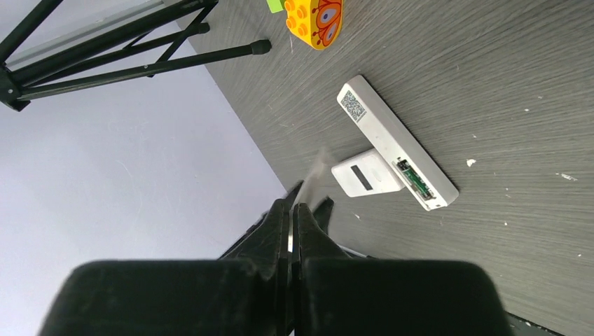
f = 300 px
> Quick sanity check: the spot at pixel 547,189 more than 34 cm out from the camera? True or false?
false
